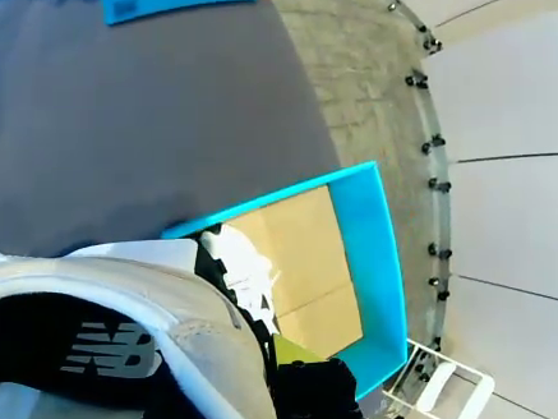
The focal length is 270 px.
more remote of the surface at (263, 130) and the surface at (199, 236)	surface at (263, 130)
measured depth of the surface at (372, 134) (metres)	1.54
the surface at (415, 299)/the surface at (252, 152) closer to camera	surface at (252, 152)
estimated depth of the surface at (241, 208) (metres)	0.29
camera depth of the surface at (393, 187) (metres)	1.60
